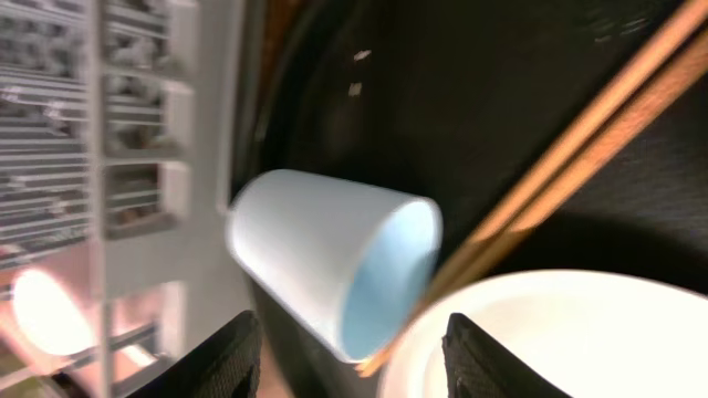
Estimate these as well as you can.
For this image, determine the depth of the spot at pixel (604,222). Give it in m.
around 0.147 metres
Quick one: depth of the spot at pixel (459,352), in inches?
around 3.2 inches
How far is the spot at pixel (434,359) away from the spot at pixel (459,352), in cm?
around 12.4 centimetres
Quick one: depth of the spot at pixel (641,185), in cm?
around 13.9 centimetres
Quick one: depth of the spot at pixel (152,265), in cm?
around 20.0 centimetres
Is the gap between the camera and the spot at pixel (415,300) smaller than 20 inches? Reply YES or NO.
YES
